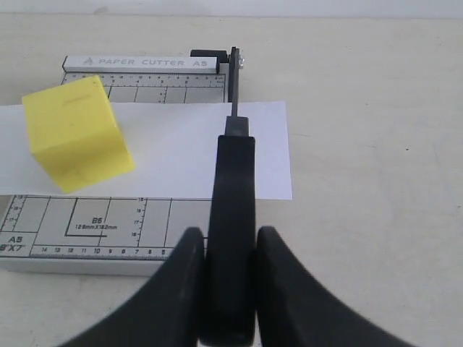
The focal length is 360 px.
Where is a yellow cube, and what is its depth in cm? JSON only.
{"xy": [76, 139], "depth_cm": 25.7}
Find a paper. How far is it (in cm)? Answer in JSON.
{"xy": [171, 139], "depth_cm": 32.9}
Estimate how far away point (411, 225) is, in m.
0.315
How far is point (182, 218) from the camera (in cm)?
28.4
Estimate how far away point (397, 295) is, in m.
0.282
